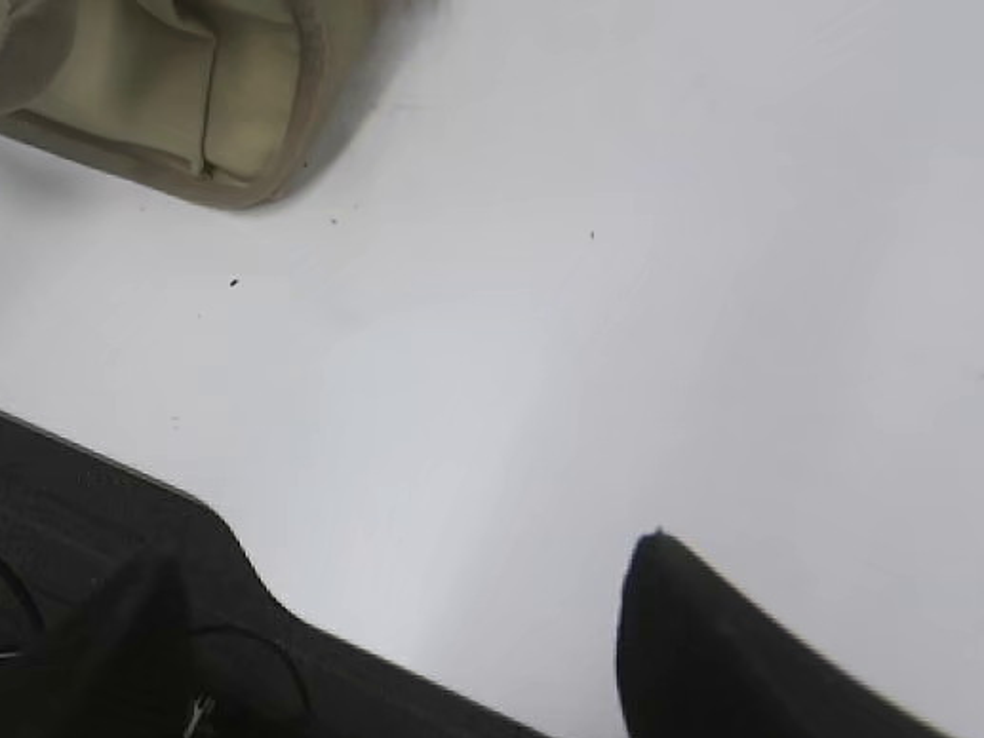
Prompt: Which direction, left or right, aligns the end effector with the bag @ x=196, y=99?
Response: left

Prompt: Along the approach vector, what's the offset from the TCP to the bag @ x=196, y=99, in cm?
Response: 25.1

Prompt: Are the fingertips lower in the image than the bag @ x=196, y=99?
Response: yes

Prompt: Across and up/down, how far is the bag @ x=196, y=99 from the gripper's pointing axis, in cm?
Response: 6.9 left and 4.0 up

